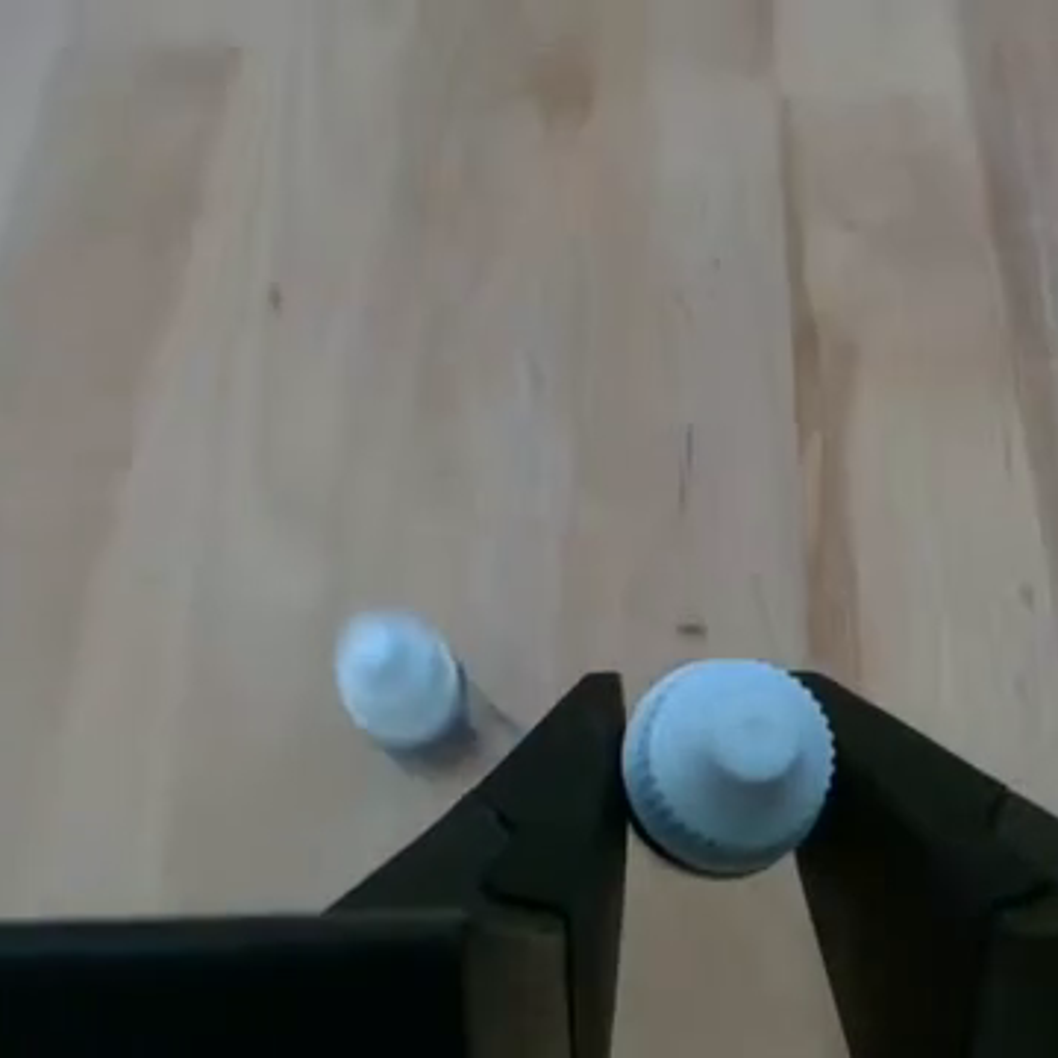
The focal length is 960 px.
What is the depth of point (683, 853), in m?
0.087
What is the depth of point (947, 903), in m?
0.063
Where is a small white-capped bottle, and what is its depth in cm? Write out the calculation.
Pixel: (727, 762)
Endpoints: (727, 659), (727, 877)
Size in the image = 877 - 659 = 218 px
Actual size ≈ 2.0 cm
Depth = focal length × actual size / size in the image = 960 × 2.0 / 218 = 8.8 cm
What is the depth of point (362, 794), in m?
0.170
